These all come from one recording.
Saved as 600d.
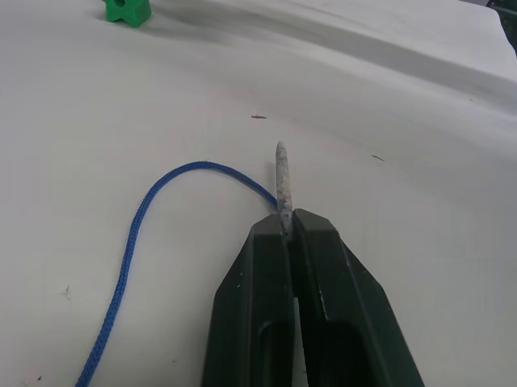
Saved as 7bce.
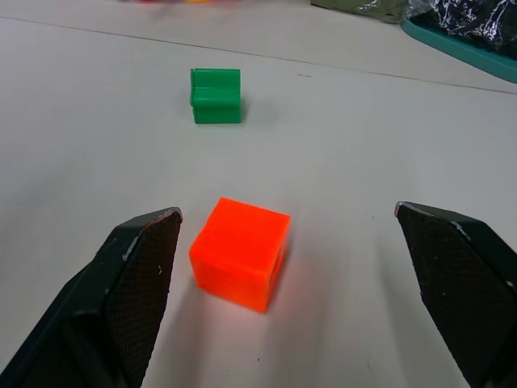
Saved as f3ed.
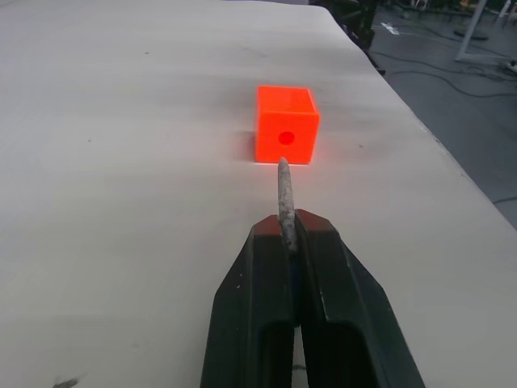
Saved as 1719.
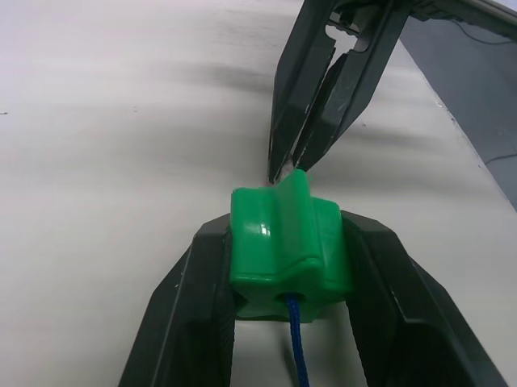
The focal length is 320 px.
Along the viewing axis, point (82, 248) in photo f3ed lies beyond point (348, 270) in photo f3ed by 4.7 cm.
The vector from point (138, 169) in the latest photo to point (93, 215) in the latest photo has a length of 2.4 cm.
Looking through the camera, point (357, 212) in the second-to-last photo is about 13.8 cm away.
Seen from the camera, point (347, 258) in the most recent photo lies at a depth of 7.9 cm.
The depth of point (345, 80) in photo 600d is 21.9 cm.
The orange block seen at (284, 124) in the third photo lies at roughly 14.9 cm from the camera.
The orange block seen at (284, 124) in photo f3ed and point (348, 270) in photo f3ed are 9.5 cm apart.
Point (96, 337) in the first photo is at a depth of 8.0 cm.
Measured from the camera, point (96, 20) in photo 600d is 23.1 cm away.
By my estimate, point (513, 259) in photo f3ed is 12.4 cm from the camera.
